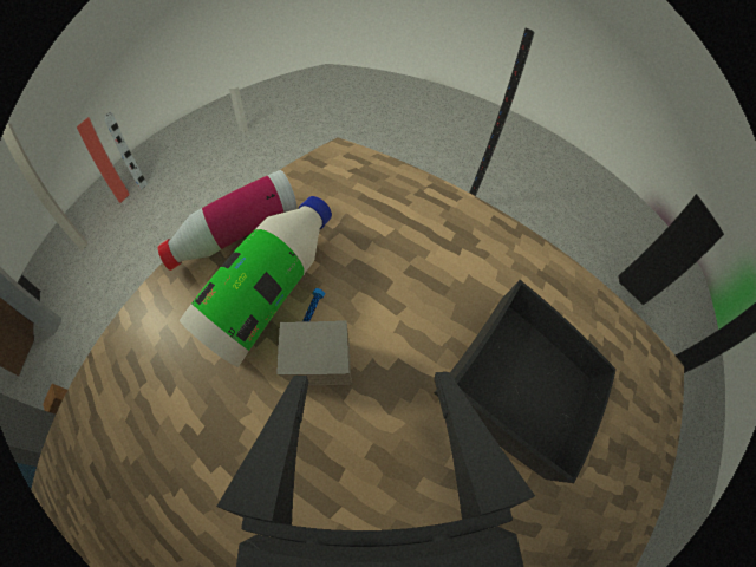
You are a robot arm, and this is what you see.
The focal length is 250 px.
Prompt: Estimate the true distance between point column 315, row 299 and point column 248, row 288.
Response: 6.1 cm

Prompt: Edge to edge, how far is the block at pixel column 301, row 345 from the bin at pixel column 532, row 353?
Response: 6.1 cm

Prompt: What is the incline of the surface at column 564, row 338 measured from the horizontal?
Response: 90°

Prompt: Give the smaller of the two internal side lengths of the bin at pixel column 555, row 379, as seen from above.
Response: 10.5 cm

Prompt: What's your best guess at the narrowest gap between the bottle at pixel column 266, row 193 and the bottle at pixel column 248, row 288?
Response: 1.6 cm

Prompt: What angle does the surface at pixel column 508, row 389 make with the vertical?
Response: 90°

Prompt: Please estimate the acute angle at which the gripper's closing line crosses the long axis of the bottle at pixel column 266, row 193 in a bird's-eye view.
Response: 35°

